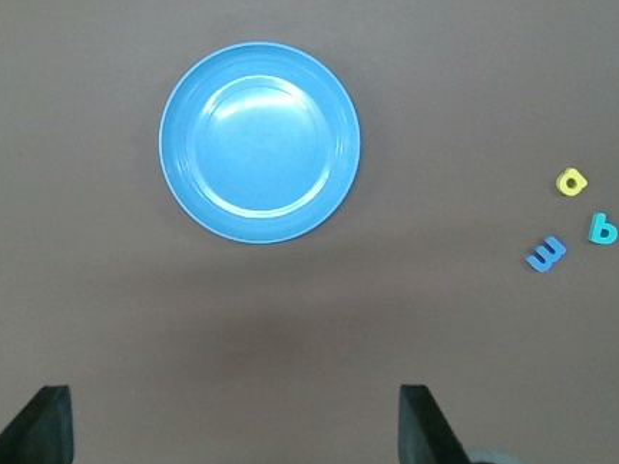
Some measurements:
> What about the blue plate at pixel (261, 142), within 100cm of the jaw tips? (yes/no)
yes
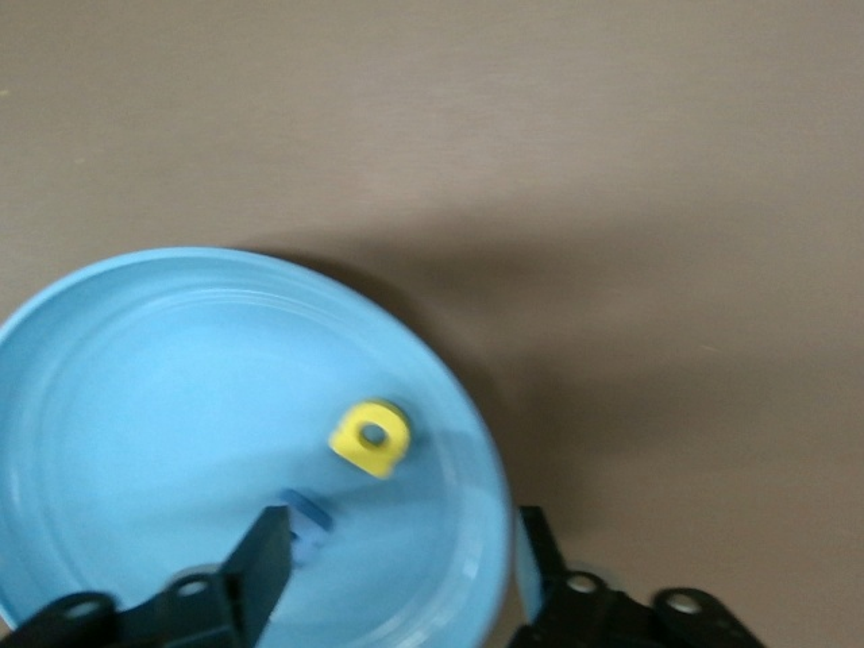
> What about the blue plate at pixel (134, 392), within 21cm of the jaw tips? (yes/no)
yes
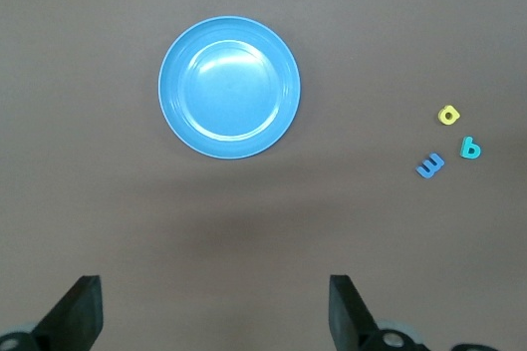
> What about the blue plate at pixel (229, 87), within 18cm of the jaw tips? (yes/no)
no
